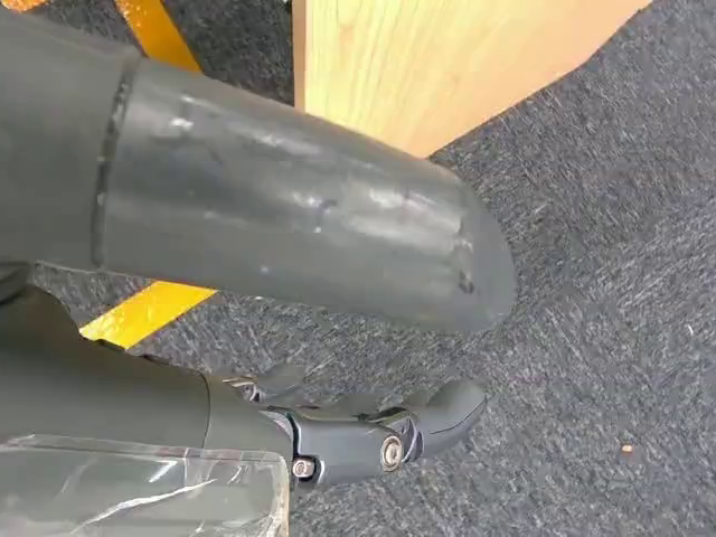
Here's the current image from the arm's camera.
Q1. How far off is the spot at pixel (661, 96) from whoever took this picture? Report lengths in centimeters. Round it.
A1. about 81 centimeters

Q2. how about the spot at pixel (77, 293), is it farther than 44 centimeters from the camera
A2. yep

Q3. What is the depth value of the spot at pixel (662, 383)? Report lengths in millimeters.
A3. about 742 millimeters

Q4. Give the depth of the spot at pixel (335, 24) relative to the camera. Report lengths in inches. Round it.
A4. about 10 inches

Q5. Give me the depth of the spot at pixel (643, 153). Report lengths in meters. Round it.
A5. about 0.79 meters

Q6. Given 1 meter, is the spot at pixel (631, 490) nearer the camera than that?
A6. yep

